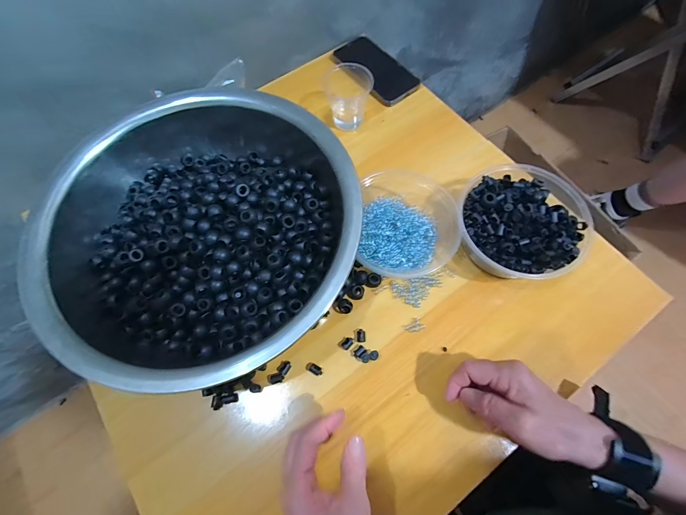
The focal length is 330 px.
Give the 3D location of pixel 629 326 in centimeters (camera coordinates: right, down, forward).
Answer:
(32.4, 7.8, 37.2)

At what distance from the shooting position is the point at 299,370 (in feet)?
1.199

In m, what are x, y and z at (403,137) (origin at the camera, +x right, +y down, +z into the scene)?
(0.091, -0.181, 0.498)

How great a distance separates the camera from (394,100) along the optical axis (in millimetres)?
510

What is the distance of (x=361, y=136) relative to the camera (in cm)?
49.5

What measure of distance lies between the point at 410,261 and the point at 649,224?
113.9 centimetres

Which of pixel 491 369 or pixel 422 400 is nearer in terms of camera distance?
pixel 491 369

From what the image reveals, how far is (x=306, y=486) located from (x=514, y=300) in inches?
11.70

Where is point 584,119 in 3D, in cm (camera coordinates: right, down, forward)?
(82.6, -47.0, 112.1)

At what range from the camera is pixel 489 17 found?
0.773 metres

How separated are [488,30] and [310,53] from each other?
54.5 cm

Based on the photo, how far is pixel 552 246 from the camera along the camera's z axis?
355mm

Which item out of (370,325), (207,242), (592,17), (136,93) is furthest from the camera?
(592,17)

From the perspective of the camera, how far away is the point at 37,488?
76.7 cm

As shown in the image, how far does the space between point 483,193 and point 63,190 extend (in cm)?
46.2

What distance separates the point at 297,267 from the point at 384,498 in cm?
24.3

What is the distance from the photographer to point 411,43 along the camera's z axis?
2.183ft

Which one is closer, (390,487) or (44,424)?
(390,487)

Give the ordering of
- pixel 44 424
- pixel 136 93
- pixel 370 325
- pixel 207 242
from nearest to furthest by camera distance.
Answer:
pixel 207 242 < pixel 370 325 < pixel 136 93 < pixel 44 424

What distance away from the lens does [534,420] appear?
266 mm

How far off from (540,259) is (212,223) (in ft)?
1.156

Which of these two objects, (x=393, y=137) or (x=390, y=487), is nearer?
(x=390, y=487)

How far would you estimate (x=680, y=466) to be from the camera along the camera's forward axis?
270mm
